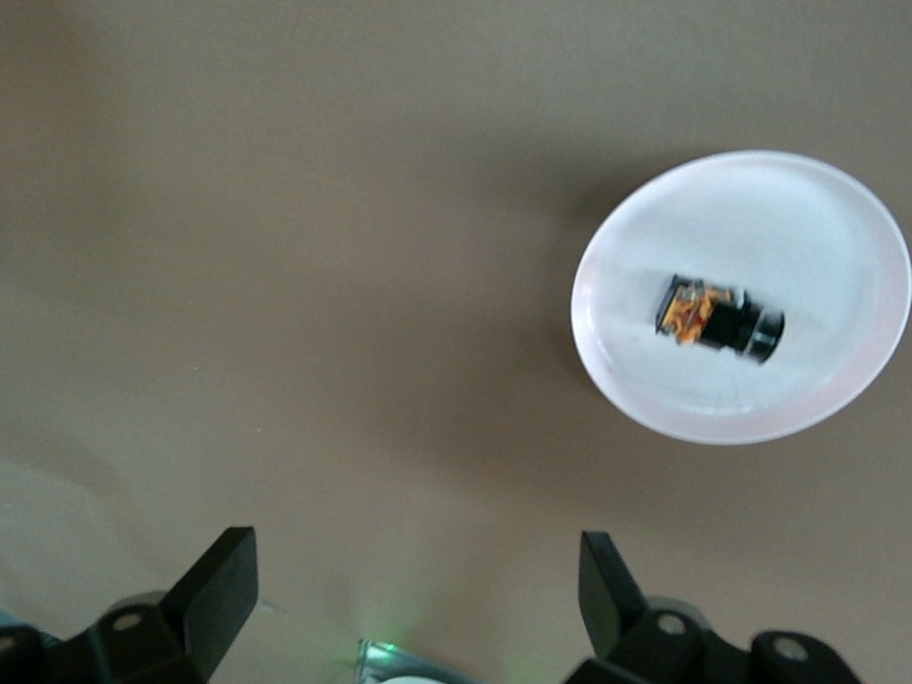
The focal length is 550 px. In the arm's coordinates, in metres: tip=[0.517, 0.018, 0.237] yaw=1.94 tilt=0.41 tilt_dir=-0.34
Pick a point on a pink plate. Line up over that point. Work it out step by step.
Pink plate: at (798, 227)
Spot straight below the gripper: (534, 290)
Offset right in the image ~ 0.150 m
Offset up in the image ~ 0.053 m
Image right, in the arm's axes = (cos(yaw), sin(yaw)) = (cos(1.94), sin(1.94)) = (-0.361, 0.933)
Image up, in the arm's axes = (-sin(yaw), cos(yaw)) = (-0.933, -0.361)
Move = offset right * image right + offset up * image up = 0.150 * (-0.361, 0.933) + 0.053 * (-0.933, -0.361) = (-0.104, 0.121) m
New position = tip + move = (0.517, 0.018) + (-0.104, 0.121) = (0.413, 0.139) m
Length of the move = sqrt((-0.104)**2 + 0.121**2) = 0.160 m
Lined up to begin with (within 0.02 m)? 0.160 >= 0.02, so no
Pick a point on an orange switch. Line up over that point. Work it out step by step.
Orange switch: at (717, 318)
Spot straight below the gripper: (534, 290)
Offset right in the image ~ 0.112 m
Offset up in the image ~ 0.003 m
Image right, in the arm's axes = (cos(yaw), sin(yaw)) = (cos(1.94), sin(1.94)) = (-0.361, 0.933)
Image up, in the arm's axes = (-sin(yaw), cos(yaw)) = (-0.933, -0.361)
Move = offset right * image right + offset up * image up = 0.112 * (-0.361, 0.933) + 0.003 * (-0.933, -0.361) = (-0.043, 0.103) m
New position = tip + move = (0.517, 0.018) + (-0.043, 0.103) = (0.474, 0.121) m
Length of the move = sqrt((-0.043)**2 + 0.103**2) = 0.112 m
Lined up to begin with (within 0.02 m)? 0.112 >= 0.02, so no
